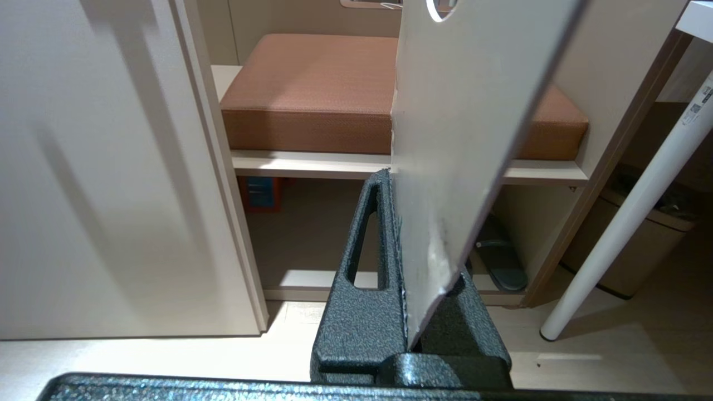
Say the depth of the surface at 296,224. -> Looks like 1034 mm.
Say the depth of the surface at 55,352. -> Looks like 792 mm.
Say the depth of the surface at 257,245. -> Looks like 974 mm.
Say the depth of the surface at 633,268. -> Looks like 896 mm.
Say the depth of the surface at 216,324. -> Looks like 804 mm.
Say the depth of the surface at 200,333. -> Looks like 824 mm.
